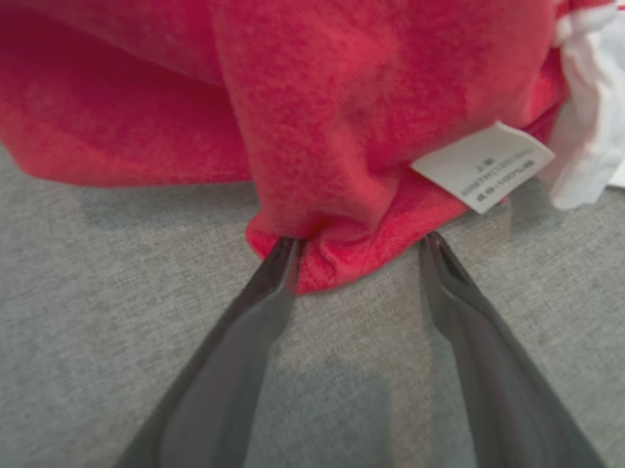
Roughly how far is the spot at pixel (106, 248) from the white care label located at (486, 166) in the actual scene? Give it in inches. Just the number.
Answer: 4.3
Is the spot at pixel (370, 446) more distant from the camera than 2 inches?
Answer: Yep
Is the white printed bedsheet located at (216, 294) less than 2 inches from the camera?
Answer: Not visible
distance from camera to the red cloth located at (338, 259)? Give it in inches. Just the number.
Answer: 3.6
